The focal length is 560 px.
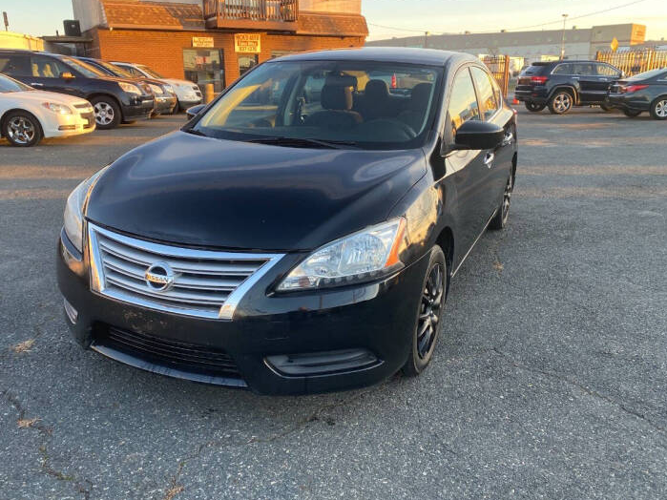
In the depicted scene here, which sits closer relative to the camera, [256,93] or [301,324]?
[301,324]

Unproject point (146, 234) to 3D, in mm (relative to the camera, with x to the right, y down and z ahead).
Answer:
(-800, -67, 2400)

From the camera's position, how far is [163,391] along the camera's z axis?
2766 millimetres

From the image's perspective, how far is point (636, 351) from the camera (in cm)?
330

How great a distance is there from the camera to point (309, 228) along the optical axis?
92.7 inches

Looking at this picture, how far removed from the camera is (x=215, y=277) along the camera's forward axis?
2.28 m

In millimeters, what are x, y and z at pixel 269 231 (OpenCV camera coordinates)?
(-265, -77, 2333)

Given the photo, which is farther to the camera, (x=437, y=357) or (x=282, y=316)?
(x=437, y=357)

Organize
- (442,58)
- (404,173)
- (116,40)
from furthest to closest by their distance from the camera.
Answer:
(116,40), (442,58), (404,173)

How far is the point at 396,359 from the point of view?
256 centimetres

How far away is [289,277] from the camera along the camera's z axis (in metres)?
2.25

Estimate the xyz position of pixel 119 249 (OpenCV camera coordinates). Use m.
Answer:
(-0.93, 0.00, 2.45)

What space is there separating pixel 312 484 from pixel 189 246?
108 centimetres

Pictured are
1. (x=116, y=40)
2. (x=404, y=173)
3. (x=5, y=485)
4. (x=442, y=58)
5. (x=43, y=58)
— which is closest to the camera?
(x=5, y=485)

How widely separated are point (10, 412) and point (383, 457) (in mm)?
1729

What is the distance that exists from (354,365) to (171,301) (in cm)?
82

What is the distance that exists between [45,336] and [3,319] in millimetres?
441

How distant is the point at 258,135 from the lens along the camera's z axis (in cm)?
348

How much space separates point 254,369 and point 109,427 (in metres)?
0.76

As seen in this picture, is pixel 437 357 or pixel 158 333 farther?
pixel 437 357

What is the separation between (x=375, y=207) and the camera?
2.49 meters

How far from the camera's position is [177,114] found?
18656 millimetres

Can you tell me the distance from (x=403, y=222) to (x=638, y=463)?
1409 millimetres
